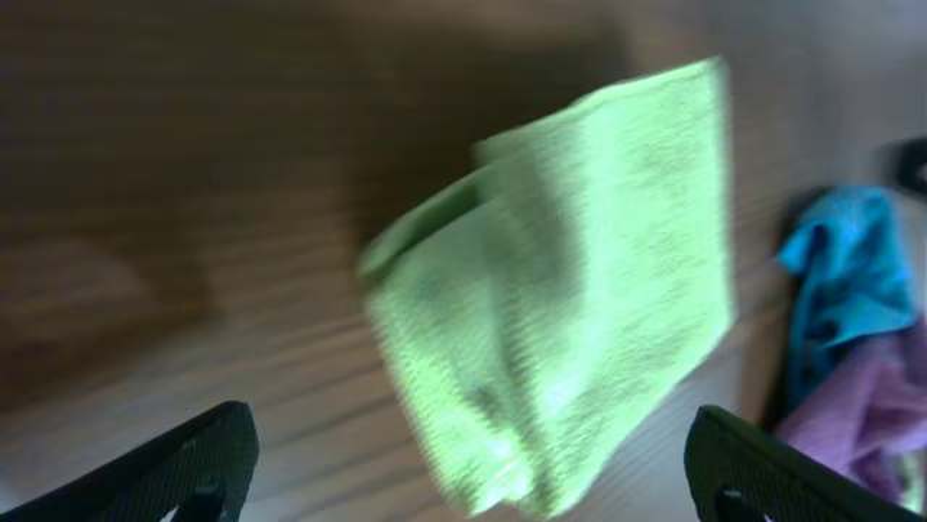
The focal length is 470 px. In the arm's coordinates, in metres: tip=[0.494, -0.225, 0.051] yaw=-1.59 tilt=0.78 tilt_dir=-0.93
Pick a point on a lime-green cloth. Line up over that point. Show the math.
Lime-green cloth: pixel (548, 277)
Going straight down, the gripper lands at: (340, 370)
Gap right in the picture ≈ 0.050 m
Gap up in the picture ≈ 0.029 m
Picture right, in the arm's axes = (cos(yaw), sin(yaw)) = (cos(-1.59), sin(-1.59)) = (-0.019, -1.000)
Picture up, in the arm's axes = (-sin(yaw), cos(yaw)) = (1.000, -0.019)
Move = gap right · picture right + gap up · picture up = 0.050 · (-0.019, -1.000) + 0.029 · (1.000, -0.019) = (0.028, -0.051) m
New position = tip + move = (0.494, -0.225) + (0.028, -0.051) = (0.522, -0.276) m
Distance to move = √(0.028² + (-0.051)²) = 0.058 m
Already lined up (within 0.02 m)? 0.058 ≥ 0.02, so no
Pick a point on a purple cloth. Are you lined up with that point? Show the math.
Purple cloth: pixel (858, 422)
Going straight down, the gripper lands at: (340, 370)
Gap right in the picture ≈ 0.340 m
Gap up in the picture ≈ -0.071 m
Picture right, in the arm's axes = (cos(yaw), sin(yaw)) = (cos(-1.59), sin(-1.59)) = (-0.019, -1.000)
Picture up, in the arm's axes = (-sin(yaw), cos(yaw)) = (1.000, -0.019)
Move = gap right · picture right + gap up · picture up = 0.340 · (-0.019, -1.000) + (-0.071) · (1.000, -0.019) = (-0.077, -0.339) m
New position = tip + move = (0.494, -0.225) + (-0.077, -0.339) = (0.417, -0.564) m
Distance to move = √((-0.077)² + (-0.339)²) = 0.348 m
Lined up (within 0.02 m)? 0.348 ≥ 0.02, so no
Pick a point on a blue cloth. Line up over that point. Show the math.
Blue cloth: pixel (842, 253)
Going straight down, the gripper lands at: (340, 370)
Gap right in the picture ≈ 0.360 m
Gap up in the picture ≈ 0.042 m
Picture right, in the arm's axes = (cos(yaw), sin(yaw)) = (cos(-1.59), sin(-1.59)) = (-0.019, -1.000)
Picture up, in the arm's axes = (-sin(yaw), cos(yaw)) = (1.000, -0.019)
Move = gap right · picture right + gap up · picture up = 0.360 · (-0.019, -1.000) + 0.042 · (1.000, -0.019) = (0.035, -0.361) m
New position = tip + move = (0.494, -0.225) + (0.035, -0.361) = (0.529, -0.586) m
Distance to move = √(0.035² + (-0.361)²) = 0.363 m
Already lined up (within 0.02 m)? 0.363 ≥ 0.02, so no
